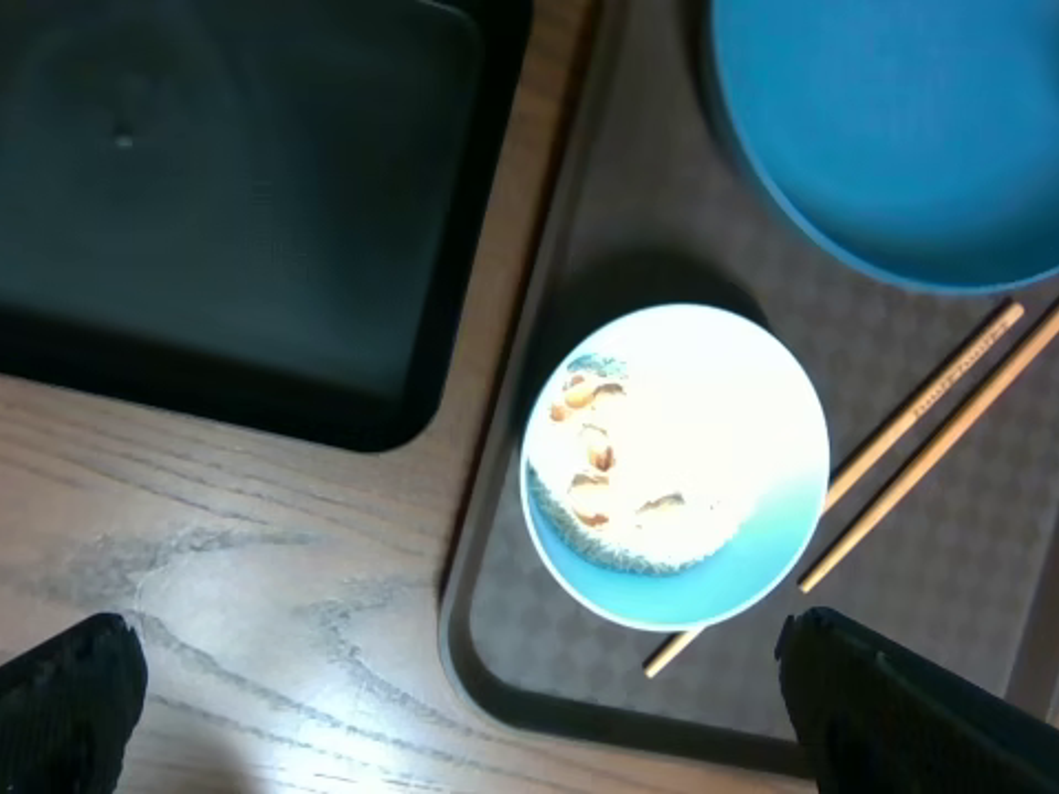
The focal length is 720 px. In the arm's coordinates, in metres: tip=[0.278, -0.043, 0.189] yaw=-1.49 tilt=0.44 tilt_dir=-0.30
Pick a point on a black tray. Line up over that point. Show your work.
Black tray: pixel (129, 199)
Where the gripper would land: (366, 458)
Error right in the picture ≈ -0.090 m
Error up in the picture ≈ 0.100 m
Picture right, in the arm's axes = (cos(yaw), sin(yaw)) = (cos(-1.49), sin(-1.49)) = (0.081, -0.997)
Picture up, in the arm's axes = (-sin(yaw), cos(yaw)) = (0.997, 0.081)
Move = error right × picture right + error up × picture up = -0.090 × (0.081, -0.997) + 0.100 × (0.997, 0.081) = (0.092, 0.098) m
Goal = tip + move = (0.278, -0.043) + (0.092, 0.098) = (0.370, 0.055) m
Distance to move = √(0.092² + 0.098²) = 0.134 m
Lined up before moving (within 0.02 m)? 0.134 ≥ 0.02, so no
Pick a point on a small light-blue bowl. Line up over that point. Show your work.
Small light-blue bowl: pixel (746, 378)
Where the gripper would land: (366, 458)
Error right in the picture ≈ 0.144 m
Error up in the picture ≈ 0.035 m
Picture right, in the arm's axes = (cos(yaw), sin(yaw)) = (cos(-1.49), sin(-1.49)) = (0.081, -0.997)
Picture up, in the arm's axes = (-sin(yaw), cos(yaw)) = (0.997, 0.081)
Move = error right × picture right + error up × picture up = 0.144 × (0.081, -0.997) + 0.035 × (0.997, 0.081) = (0.047, -0.141) m
Goal = tip + move = (0.278, -0.043) + (0.047, -0.141) = (0.325, -0.184) m
Distance to move = √(0.047² + (-0.141)²) = 0.149 m
Lined up before moving (within 0.02 m)? 0.149 ≥ 0.02, so no
